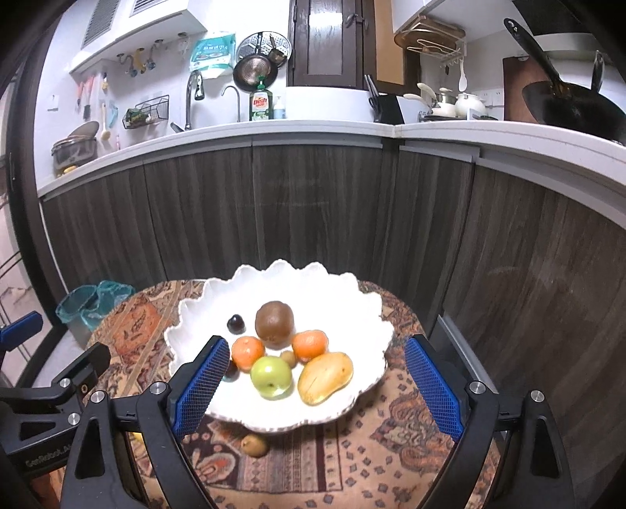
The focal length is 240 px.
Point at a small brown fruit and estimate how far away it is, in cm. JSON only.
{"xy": [254, 445], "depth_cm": 18.5}
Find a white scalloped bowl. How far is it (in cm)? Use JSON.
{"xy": [352, 305], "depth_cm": 34.7}
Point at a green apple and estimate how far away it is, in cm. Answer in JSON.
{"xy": [270, 376], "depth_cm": 23.8}
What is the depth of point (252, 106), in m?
0.913
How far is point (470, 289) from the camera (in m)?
0.374
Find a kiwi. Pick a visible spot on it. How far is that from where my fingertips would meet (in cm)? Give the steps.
Where the fingertips would meet: at (318, 336), depth ≈ 12.9 cm
Kiwi: at (274, 324), depth ≈ 30.7 cm
Forward = object depth - fingertip depth = 30.7 - 12.9 = 17.8 cm
Right of the fingertips ≈ -5.6 cm
Down from the fingertips ≈ 3.6 cm
Distance = sqrt(forward^2 + right^2 + down^2) = sqrt(17.8^2 + (-5.6)^2 + 3.6^2) = 19.0 cm
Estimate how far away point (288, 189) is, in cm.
71.0
